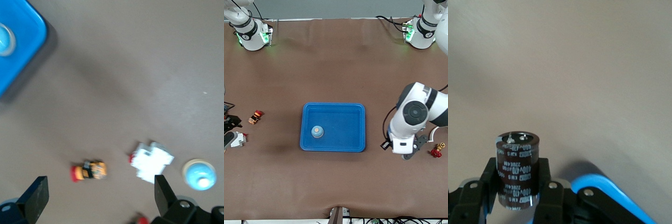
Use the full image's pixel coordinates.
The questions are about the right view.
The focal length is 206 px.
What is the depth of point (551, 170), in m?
0.320
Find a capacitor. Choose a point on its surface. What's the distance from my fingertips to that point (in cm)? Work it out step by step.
Where the fingertips would meet: pixel (518, 176), depth: about 16.4 cm
Capacitor: pixel (516, 169), depth: about 13.1 cm
Ahead = object depth - fingertip depth = 13.1 - 16.4 = -3.3 cm
Right of the fingertips: about 0.1 cm
Down from the fingertips: about -1.7 cm
Straight-line distance = sqrt(ahead^2 + right^2 + down^2) = sqrt((-3.3)^2 + 0.1^2 + (-1.7)^2) = 3.7 cm
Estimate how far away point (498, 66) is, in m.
0.303
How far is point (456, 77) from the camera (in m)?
0.306
